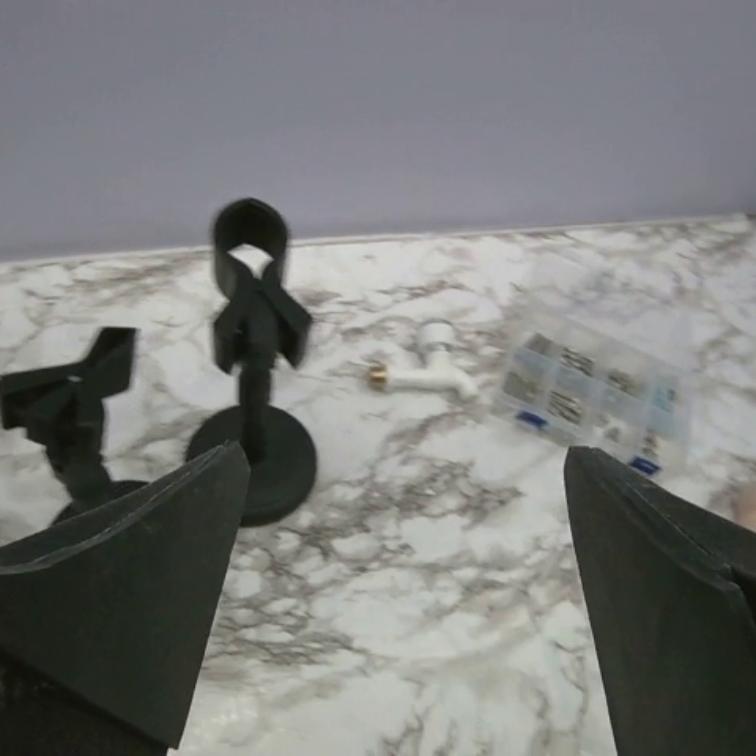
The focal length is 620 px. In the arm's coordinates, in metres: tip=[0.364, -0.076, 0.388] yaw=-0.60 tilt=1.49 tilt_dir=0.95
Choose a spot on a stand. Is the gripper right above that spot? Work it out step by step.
Stand: at (262, 323)
Going straight down, the gripper lands at: (294, 694)
Gap right in the image ≈ -0.053 m
Gap up in the image ≈ 0.145 m
Image right, in the arm's axes = (cos(yaw), sin(yaw)) = (cos(-0.60), sin(-0.60)) = (0.825, -0.565)
Image up, in the arm's axes = (-sin(yaw), cos(yaw)) = (0.565, 0.825)
Move = gap right × image right + gap up × image up = -0.053 × (0.825, -0.565) + 0.145 × (0.565, 0.825) = (0.038, 0.150) m
Goal = tip + move = (0.364, -0.076) + (0.038, 0.150) = (0.402, 0.074) m
Length of the move = √(0.038² + 0.150²) = 0.155 m
Lined up (within 0.02 m)? 0.155 ≥ 0.02, so no
